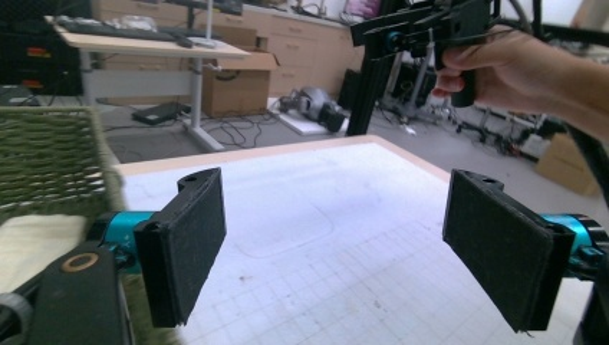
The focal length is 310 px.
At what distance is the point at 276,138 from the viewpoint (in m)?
2.394

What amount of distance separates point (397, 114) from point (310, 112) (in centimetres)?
144.5

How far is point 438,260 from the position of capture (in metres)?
0.416

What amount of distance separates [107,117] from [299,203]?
2226 millimetres

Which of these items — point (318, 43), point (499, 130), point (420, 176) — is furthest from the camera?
point (499, 130)

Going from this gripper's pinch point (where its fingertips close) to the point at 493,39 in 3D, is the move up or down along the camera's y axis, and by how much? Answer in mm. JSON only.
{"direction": "up", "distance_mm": 121}

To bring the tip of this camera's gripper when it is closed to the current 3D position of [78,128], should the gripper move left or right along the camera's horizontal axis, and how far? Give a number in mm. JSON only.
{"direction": "left", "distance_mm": 252}

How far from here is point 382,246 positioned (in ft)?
1.384

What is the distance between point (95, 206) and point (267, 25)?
2773 mm

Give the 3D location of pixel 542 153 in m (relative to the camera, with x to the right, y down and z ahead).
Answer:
(2.298, -0.189, 2.992)

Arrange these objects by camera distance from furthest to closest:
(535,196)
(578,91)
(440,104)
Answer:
1. (440,104)
2. (535,196)
3. (578,91)

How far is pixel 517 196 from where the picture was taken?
7.688 ft

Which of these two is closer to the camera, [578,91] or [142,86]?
[578,91]

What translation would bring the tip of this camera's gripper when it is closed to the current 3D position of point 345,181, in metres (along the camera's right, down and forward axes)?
(0.064, 0.009, 0.453)

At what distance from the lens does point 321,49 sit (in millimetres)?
3220

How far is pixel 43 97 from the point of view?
2.211 m

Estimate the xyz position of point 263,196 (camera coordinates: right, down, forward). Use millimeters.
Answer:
(-63, 36, 476)

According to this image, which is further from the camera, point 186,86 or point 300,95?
point 300,95

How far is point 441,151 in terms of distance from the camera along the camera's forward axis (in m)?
2.910

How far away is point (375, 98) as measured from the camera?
1.616 m

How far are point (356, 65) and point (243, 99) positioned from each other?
1.627m

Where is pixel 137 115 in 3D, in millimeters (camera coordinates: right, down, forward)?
(-1179, -400, 2182)

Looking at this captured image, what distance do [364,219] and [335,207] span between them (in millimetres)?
47

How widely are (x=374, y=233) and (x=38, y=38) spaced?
2.678 meters

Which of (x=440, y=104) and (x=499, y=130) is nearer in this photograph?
(x=499, y=130)

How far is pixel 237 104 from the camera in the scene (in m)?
2.592

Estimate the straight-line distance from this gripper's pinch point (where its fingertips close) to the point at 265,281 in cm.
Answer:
25.0
